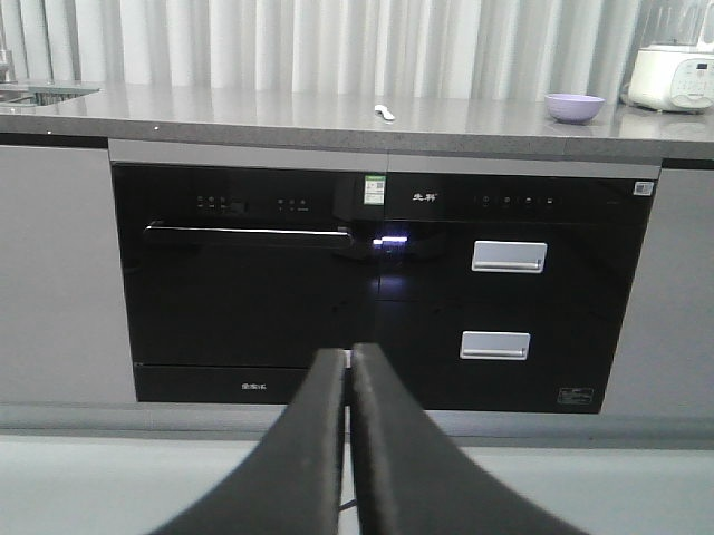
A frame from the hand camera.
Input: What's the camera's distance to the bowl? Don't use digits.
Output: four feet
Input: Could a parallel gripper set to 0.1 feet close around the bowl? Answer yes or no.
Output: no
